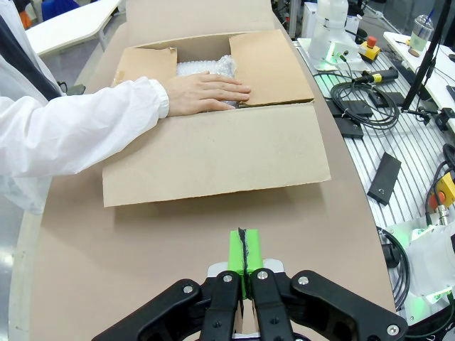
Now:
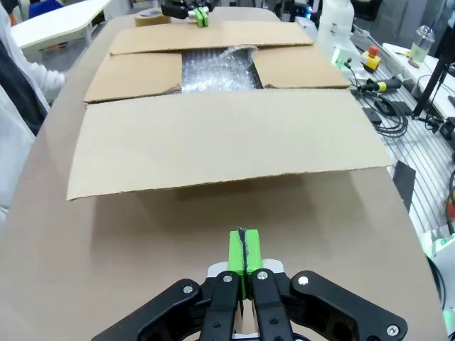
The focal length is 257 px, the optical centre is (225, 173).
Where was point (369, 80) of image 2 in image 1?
[364, 72]
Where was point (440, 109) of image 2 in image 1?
[435, 100]
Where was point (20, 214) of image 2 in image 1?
[57, 208]
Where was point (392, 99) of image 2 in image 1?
[388, 90]
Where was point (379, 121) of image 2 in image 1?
[371, 114]
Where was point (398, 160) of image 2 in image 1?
[385, 152]
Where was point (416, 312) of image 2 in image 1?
[364, 293]
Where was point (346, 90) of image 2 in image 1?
[310, 103]
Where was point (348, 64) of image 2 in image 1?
[344, 56]
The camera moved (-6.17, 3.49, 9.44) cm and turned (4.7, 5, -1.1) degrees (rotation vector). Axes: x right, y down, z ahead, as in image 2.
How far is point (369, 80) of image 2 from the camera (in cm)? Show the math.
In image 1: (364, 72)
Lens distortion: too large to triangulate
Depth by eye ≈ 74.1 cm
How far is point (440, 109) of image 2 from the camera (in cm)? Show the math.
In image 1: (435, 100)
Lens distortion: too large to triangulate
Depth by eye ≈ 65.3 cm
